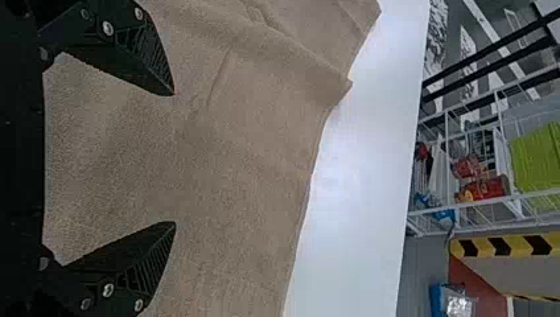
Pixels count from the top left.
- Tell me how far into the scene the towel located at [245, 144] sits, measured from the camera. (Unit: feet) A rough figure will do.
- roughly 1 foot
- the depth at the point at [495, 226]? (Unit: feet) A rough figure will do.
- roughly 5 feet
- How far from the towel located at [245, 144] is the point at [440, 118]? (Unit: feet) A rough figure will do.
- roughly 7 feet
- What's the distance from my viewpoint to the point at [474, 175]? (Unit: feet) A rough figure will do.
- roughly 5 feet
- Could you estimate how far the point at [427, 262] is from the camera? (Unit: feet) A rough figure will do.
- roughly 6 feet
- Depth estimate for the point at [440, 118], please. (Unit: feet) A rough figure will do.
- roughly 7 feet
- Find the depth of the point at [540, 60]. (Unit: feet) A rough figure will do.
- roughly 21 feet
